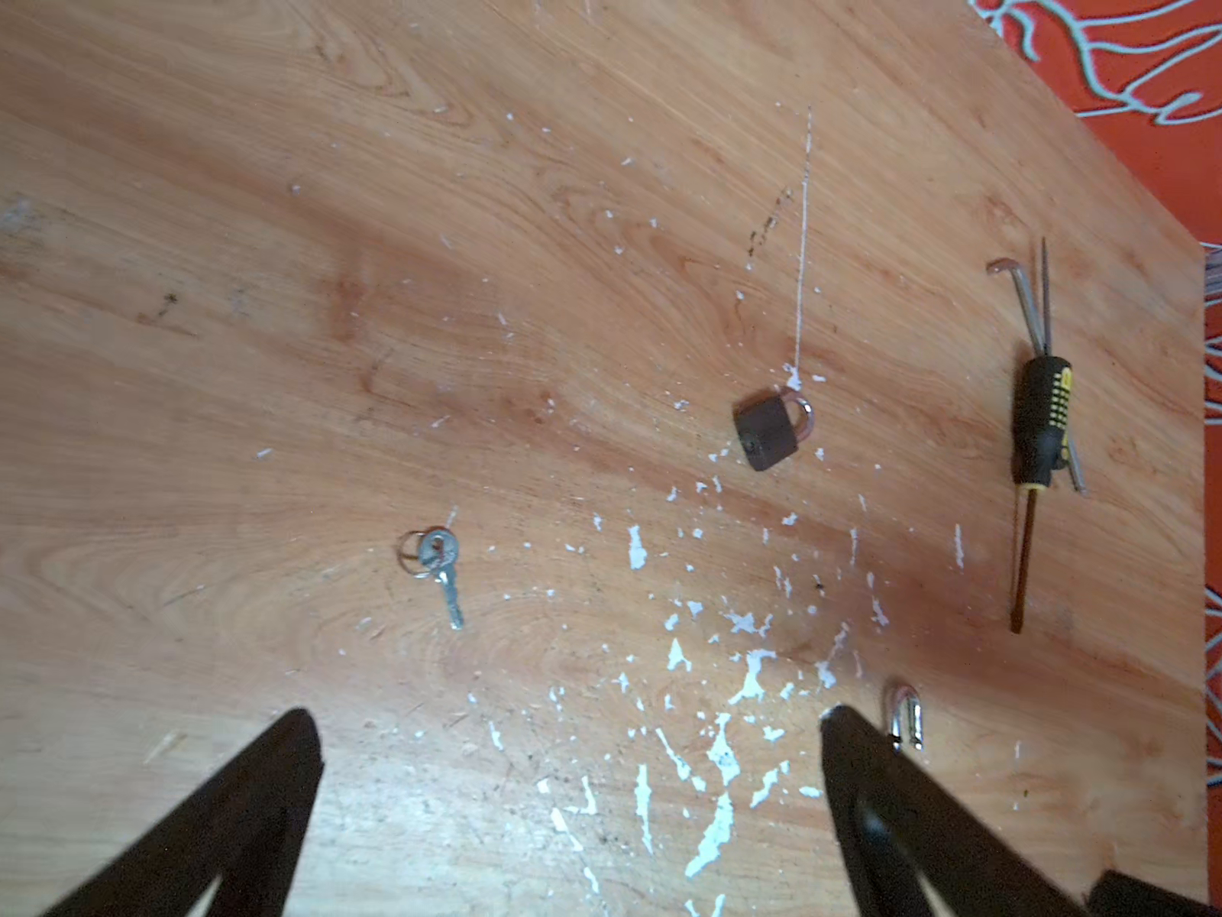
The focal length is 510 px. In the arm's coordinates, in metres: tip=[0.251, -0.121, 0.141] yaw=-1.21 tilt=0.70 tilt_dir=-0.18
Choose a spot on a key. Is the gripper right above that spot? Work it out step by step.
Key: pixel (440, 545)
Spot straight below the gripper: (433, 610)
Offset right in the picture: about 0.002 m
Offset up in the picture: about 0.025 m
Picture right, in the arm's axes = (cos(yaw), sin(yaw)) = (cos(-1.21), sin(-1.21)) = (0.353, -0.936)
Picture up, in the arm's axes = (-sin(yaw), cos(yaw)) = (0.936, 0.353)
Move = offset right * picture right + offset up * picture up = 0.002 * (0.353, -0.936) + 0.025 * (0.936, 0.353) = (0.024, 0.007) m
Goal = tip + move = (0.251, -0.121) + (0.024, 0.007) = (0.275, -0.114) m
Length of the move = sqrt(0.024^2 + 0.007^2) = 0.025 m
Lined up (within 0.02 m)? 0.025 >= 0.02, so no
